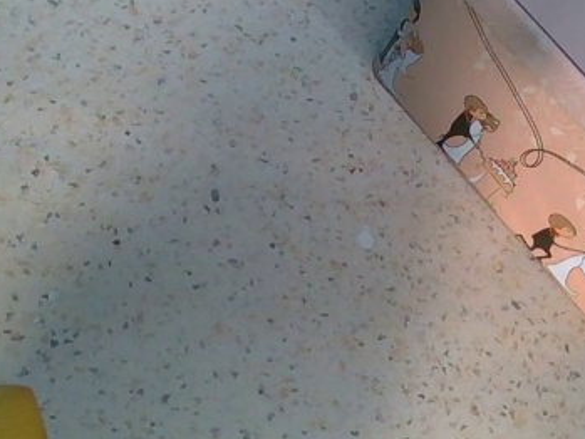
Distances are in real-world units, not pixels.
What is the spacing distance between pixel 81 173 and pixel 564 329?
210mm

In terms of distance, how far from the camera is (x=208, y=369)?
0.23 meters

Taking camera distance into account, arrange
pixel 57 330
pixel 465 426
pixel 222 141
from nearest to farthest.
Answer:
1. pixel 57 330
2. pixel 465 426
3. pixel 222 141

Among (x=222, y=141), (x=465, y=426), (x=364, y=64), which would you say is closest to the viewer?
(x=465, y=426)

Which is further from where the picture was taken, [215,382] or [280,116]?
[280,116]

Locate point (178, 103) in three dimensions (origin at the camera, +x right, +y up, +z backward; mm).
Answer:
(-46, 48, -271)

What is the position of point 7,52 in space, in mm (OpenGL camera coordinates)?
(-109, 64, -258)

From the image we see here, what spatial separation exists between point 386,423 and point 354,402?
0.01m

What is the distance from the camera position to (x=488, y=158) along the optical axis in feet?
0.92

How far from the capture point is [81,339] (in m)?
0.22

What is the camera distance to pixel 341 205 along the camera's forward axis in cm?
27.3

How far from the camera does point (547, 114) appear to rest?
0.801 feet

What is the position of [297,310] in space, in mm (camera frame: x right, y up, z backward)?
(2, -34, -249)

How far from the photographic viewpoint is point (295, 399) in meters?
0.23

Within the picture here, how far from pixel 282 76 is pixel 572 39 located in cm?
12.4

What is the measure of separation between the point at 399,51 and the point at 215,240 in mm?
118

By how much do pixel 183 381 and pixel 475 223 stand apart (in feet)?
0.47

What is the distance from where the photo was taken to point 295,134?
0.921 ft

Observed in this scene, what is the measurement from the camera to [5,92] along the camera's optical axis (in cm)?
25.1

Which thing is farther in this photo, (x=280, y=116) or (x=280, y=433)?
(x=280, y=116)

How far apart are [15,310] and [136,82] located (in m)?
0.10

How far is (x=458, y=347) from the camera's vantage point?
261mm
